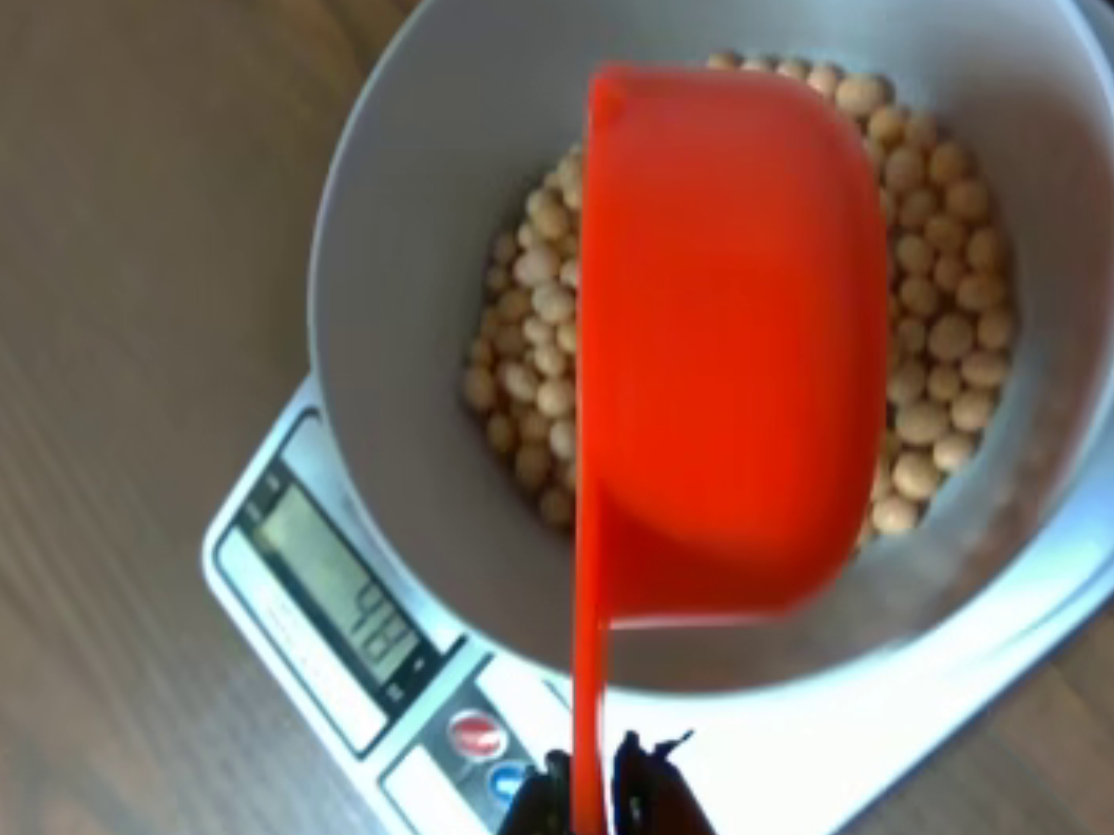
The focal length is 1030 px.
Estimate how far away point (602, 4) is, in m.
0.160
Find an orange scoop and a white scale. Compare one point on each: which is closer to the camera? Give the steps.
Orange scoop: at (732, 235), depth ≈ 9.6 cm
White scale: at (438, 716), depth ≈ 23.3 cm
Depths: 9.6 < 23.3
Closer to the camera: orange scoop
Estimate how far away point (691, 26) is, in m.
0.165
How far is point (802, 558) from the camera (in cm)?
10.0
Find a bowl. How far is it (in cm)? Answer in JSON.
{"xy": [922, 1], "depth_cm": 14.1}
